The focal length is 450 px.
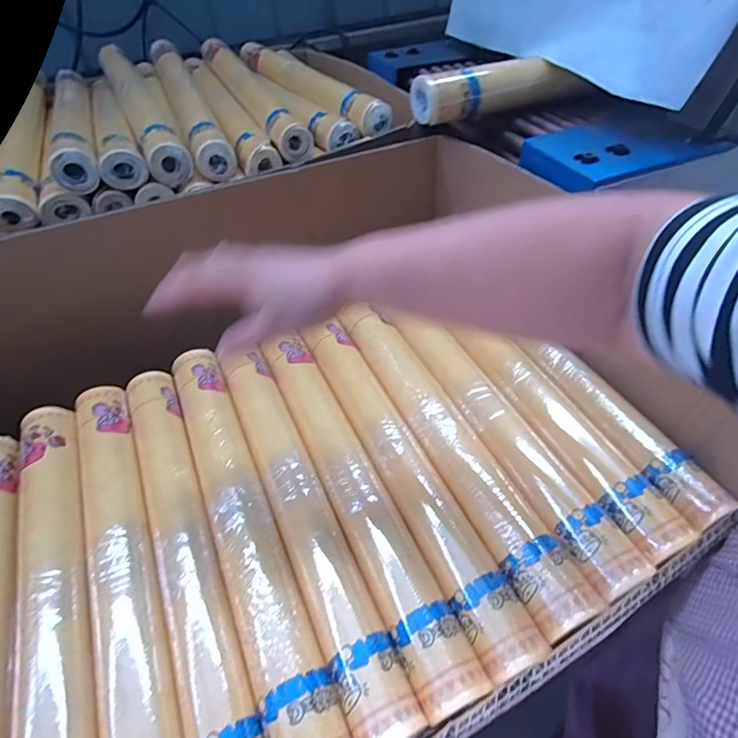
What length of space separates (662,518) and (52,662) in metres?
0.566

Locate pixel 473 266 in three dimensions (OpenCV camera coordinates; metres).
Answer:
(0.076, -0.074, 0.323)

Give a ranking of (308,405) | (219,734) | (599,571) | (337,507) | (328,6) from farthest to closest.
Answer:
(328,6) > (308,405) > (337,507) > (599,571) > (219,734)

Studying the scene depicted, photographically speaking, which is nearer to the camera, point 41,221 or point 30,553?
point 30,553

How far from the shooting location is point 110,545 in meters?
0.453

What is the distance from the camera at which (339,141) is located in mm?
776

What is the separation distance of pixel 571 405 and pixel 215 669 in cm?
45.8

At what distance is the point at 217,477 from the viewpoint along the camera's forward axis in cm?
49.5

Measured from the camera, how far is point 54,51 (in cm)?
135.8

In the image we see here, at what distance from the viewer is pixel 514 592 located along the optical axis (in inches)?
16.25

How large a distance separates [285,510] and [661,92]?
0.655 meters

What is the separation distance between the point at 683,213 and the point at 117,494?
566mm

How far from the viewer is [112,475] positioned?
512 mm

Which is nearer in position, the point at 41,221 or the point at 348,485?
the point at 348,485

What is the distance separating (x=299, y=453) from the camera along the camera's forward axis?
523mm

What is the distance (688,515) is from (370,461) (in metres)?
0.321

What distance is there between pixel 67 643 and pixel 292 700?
21.2 centimetres

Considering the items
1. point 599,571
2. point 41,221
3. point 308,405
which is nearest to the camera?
point 599,571

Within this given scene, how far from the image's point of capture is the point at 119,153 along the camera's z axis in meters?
0.673

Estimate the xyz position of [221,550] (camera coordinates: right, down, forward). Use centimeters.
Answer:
(-14.7, 18.0, 44.7)

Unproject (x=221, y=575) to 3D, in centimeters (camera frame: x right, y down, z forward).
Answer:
(-14.3, 20.0, 43.5)

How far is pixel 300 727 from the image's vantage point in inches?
13.47
